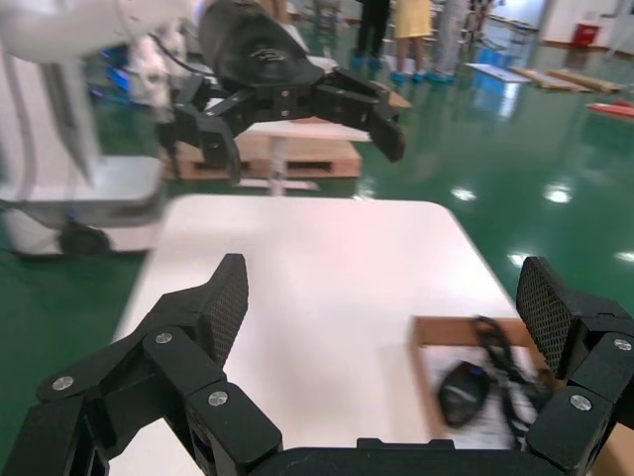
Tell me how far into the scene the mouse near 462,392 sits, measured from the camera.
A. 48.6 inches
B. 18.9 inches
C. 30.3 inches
B
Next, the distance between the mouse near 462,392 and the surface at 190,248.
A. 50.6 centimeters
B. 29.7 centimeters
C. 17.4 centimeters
A
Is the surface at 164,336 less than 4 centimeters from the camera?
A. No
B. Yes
A
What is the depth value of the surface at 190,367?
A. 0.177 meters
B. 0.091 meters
B
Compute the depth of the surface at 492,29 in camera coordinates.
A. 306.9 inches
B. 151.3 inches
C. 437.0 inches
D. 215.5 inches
D
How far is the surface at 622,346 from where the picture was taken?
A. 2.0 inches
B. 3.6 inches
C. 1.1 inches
B
